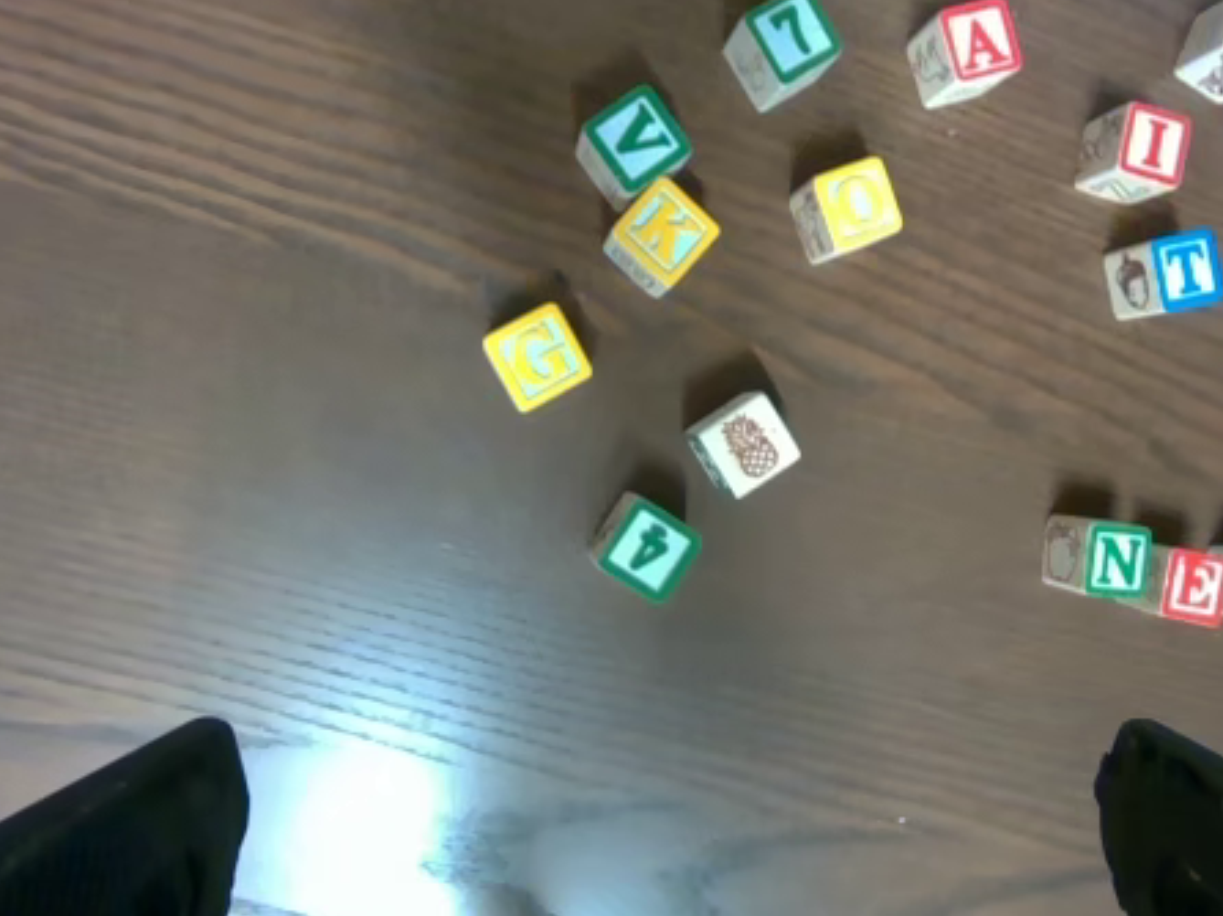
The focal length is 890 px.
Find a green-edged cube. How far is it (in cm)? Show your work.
Position in the image: (643, 547)
Edge pixels: (606, 522), (684, 574)
Apparent size = √((684 − 606)² + (574 − 522)²) = 94 px
True size ≈ 3.4 cm
Depth = focal length × true size ÷ apparent size = 890 × 3.4 ÷ 94 = 32.2 cm
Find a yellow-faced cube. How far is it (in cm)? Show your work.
Position in the image: (538, 360)
Edge pixels: (518, 318), (557, 397)
Apparent size = √((557 − 518)² + (397 − 318)²) = 88 px
True size ≈ 3.1 cm
Depth = focal length × true size ÷ apparent size = 890 × 3.1 ÷ 88 = 31.4 cm
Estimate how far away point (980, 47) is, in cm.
34.5
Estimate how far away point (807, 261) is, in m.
0.365
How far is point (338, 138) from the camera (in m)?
0.330
